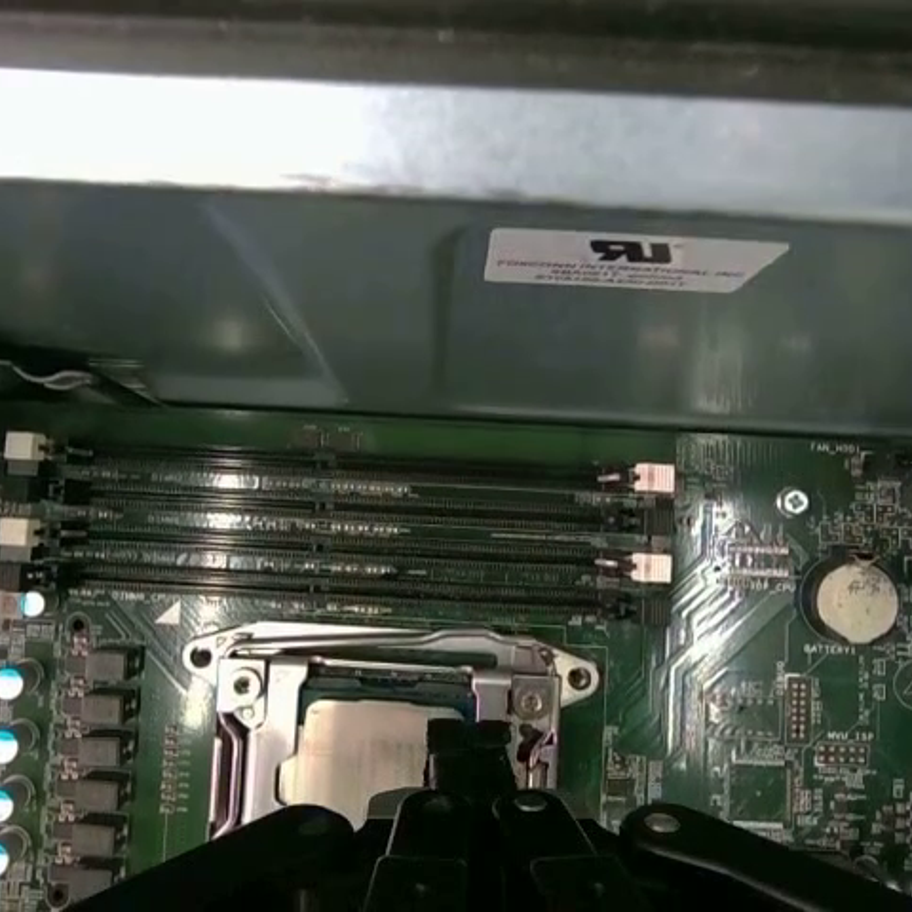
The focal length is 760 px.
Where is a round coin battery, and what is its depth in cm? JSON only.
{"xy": [859, 601], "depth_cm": 18.1}
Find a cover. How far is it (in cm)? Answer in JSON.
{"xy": [386, 662], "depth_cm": 18.4}
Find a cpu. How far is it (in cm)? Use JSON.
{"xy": [358, 759], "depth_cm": 17.8}
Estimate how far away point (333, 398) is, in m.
0.181
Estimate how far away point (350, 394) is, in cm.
17.3
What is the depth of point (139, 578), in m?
0.189
